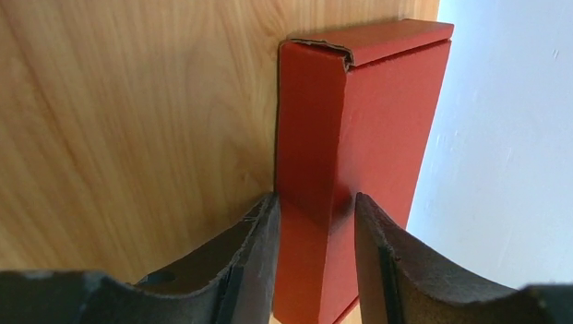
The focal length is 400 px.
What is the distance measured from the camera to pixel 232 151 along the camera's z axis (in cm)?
12.8

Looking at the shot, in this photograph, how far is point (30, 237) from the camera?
0.090m

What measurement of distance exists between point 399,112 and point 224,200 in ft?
0.244

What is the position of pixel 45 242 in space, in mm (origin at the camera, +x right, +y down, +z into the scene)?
(-53, 18, 93)

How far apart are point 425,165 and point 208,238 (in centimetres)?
21.0

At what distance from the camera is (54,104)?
8.4cm

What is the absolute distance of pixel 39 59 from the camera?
79 mm

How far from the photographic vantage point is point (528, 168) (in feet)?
0.802

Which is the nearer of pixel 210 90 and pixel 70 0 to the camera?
pixel 70 0

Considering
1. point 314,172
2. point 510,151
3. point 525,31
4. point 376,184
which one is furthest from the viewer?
point 510,151

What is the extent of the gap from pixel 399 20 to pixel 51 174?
15.6cm

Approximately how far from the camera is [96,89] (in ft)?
0.292

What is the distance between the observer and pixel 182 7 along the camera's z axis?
9.7cm

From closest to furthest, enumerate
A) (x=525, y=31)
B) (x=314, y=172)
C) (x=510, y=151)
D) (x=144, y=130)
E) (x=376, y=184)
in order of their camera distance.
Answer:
(x=144, y=130)
(x=314, y=172)
(x=376, y=184)
(x=525, y=31)
(x=510, y=151)

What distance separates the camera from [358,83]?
120mm

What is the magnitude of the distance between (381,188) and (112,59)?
11.6 cm

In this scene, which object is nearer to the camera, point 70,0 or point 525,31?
point 70,0

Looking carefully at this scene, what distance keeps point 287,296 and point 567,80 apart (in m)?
0.190

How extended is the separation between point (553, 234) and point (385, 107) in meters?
0.194

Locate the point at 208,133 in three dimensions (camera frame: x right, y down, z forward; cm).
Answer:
(-2.2, -0.8, 11.8)

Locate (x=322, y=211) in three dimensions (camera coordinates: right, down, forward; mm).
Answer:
(13, 17, 140)

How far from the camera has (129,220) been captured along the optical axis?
0.107 m
